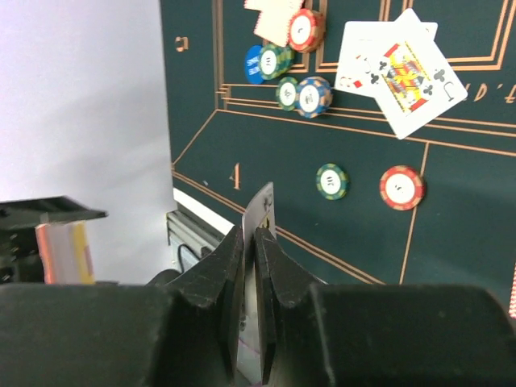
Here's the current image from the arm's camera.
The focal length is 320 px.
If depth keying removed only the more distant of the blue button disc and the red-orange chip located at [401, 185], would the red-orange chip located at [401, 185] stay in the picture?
Yes
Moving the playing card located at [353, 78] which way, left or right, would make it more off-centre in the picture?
Right
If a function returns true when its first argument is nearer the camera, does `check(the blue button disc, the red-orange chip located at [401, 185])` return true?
No
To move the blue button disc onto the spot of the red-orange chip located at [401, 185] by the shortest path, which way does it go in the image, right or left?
Right
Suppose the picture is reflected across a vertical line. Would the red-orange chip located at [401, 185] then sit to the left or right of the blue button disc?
Left
